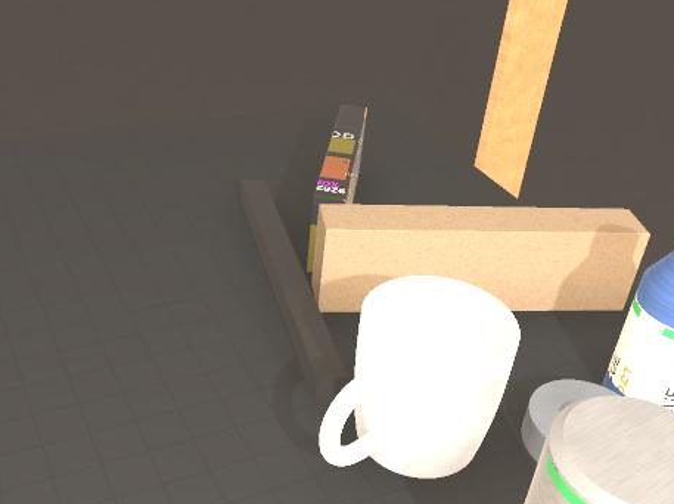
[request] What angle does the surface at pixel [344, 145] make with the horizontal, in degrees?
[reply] 0
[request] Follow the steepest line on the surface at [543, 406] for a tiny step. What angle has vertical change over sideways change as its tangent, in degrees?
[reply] 0
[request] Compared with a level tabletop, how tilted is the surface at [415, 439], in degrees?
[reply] 84
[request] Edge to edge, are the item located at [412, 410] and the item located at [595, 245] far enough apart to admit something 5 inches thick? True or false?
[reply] False
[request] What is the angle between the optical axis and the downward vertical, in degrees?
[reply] 58
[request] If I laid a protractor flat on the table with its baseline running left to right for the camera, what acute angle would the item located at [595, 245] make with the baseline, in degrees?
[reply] 8
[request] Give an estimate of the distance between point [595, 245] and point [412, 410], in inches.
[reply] 9
